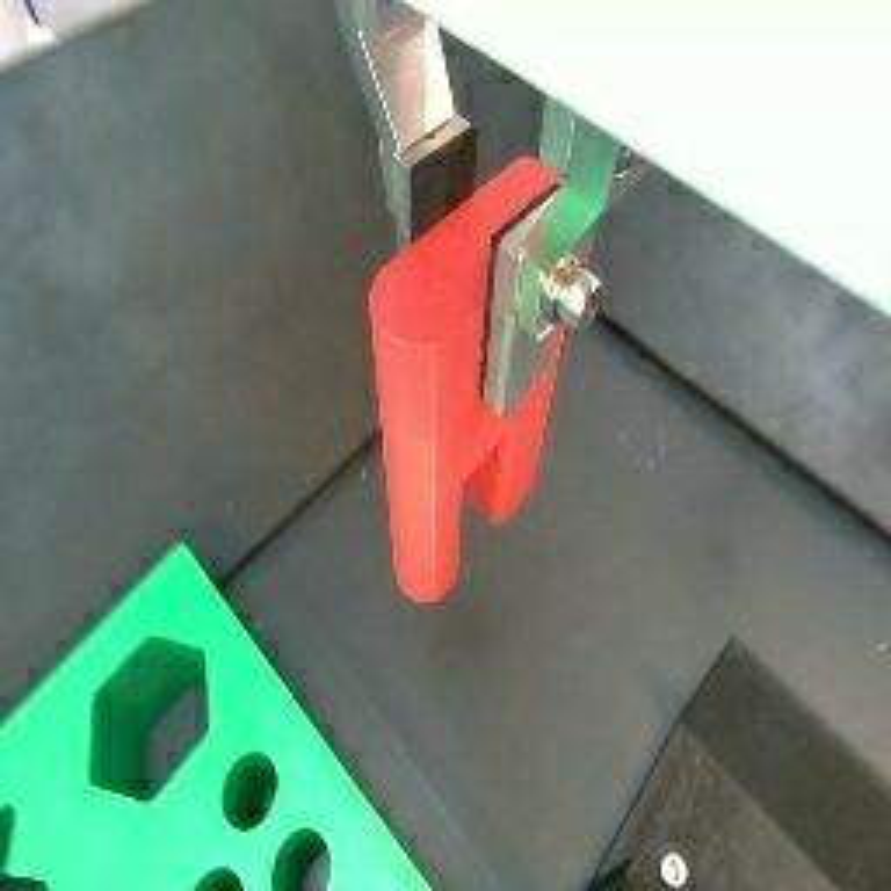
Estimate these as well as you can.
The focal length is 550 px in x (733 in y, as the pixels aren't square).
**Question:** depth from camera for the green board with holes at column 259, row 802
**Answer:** Around 24.6cm.

